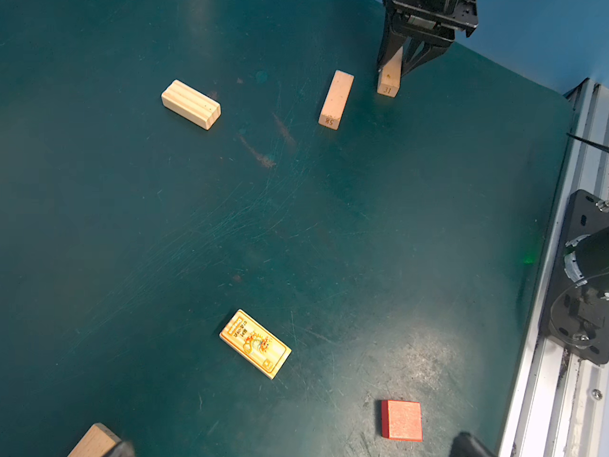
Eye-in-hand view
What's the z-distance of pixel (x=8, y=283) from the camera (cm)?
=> 26.6 cm, roughly.
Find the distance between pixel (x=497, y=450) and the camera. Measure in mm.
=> Maybe 283 mm.
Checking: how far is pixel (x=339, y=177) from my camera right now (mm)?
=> That's 381 mm.
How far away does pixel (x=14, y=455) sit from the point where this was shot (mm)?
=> I'd estimate 214 mm.
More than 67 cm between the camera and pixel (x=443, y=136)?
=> No.
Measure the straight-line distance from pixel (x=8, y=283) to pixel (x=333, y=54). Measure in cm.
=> Somewhere around 44.8 cm.
